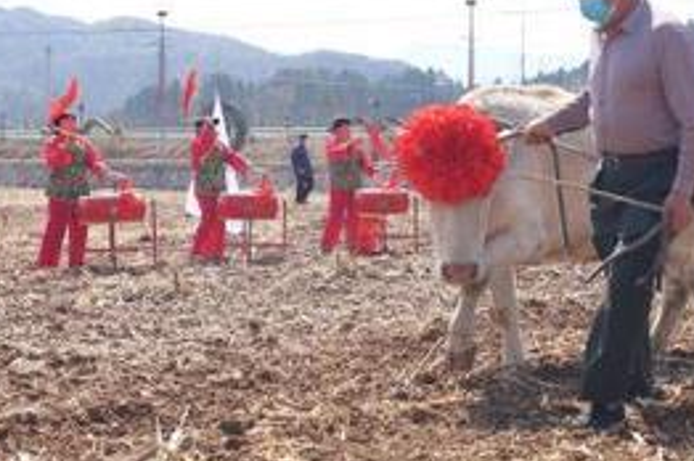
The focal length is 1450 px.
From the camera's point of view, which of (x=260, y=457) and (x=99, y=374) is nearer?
(x=260, y=457)

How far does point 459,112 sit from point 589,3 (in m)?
1.18

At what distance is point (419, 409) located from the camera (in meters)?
7.59

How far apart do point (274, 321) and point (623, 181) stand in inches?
195

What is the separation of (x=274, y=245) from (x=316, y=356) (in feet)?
37.4

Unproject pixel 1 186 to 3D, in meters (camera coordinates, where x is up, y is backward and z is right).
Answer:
(1.49, -50.26, -11.49)

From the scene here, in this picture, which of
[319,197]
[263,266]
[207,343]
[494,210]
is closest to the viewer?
[494,210]

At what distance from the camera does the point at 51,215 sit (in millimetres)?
17779

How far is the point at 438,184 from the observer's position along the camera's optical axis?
317 inches

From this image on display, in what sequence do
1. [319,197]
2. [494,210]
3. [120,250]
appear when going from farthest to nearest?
[319,197] → [120,250] → [494,210]

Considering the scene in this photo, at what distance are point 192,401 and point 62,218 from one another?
385 inches

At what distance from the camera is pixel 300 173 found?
3487cm

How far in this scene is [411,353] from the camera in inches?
380

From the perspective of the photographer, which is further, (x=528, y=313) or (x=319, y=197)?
(x=319, y=197)

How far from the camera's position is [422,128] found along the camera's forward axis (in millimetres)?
8104

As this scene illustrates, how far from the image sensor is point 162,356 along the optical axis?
986 cm

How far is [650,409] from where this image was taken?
7.33 m

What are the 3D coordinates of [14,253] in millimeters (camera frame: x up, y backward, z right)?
(-309, -21139, -4647)

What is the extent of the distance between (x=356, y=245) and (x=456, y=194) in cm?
1108

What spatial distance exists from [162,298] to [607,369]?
7364 millimetres

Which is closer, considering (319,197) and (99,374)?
(99,374)

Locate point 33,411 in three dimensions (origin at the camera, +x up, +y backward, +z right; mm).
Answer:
(-946, -7848, -1626)

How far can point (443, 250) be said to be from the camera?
846 cm
